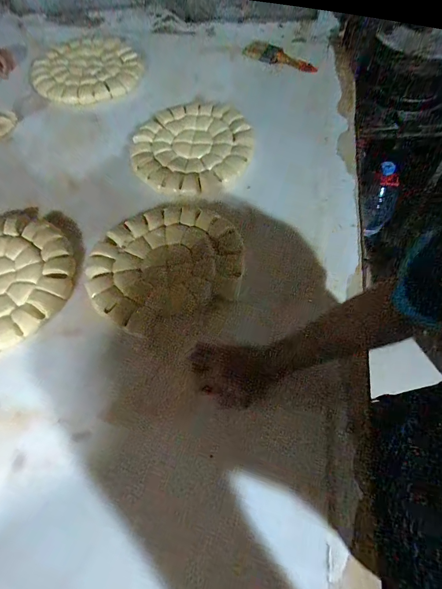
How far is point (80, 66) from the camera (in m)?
0.82
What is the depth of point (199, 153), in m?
0.68
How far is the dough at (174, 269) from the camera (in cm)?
58.3
